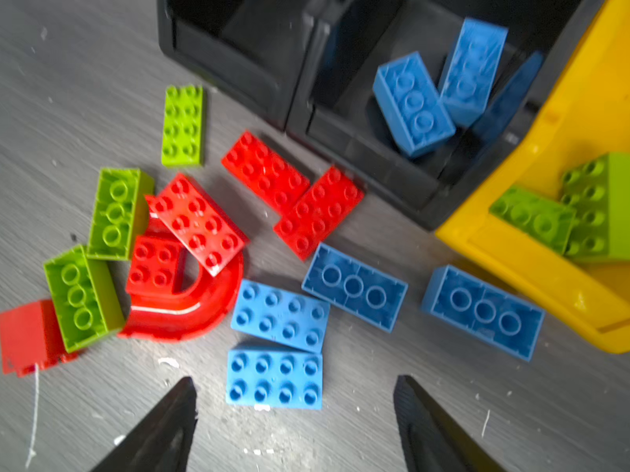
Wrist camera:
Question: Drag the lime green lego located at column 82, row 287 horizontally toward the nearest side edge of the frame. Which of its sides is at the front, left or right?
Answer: left

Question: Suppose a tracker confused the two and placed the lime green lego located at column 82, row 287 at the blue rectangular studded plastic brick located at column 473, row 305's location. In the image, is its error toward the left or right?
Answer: right

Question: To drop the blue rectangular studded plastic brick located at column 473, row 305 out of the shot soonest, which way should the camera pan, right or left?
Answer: left

